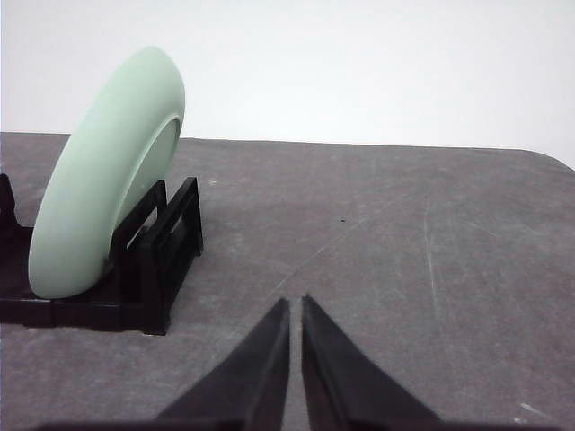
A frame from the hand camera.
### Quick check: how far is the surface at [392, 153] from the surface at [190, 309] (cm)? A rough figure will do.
47 cm.

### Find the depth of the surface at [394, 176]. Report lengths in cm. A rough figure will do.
59 cm.

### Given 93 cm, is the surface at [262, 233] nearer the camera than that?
Yep.

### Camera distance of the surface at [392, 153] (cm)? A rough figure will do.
68 cm.

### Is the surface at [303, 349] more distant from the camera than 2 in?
Yep.

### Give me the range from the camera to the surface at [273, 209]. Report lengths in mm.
487 mm.

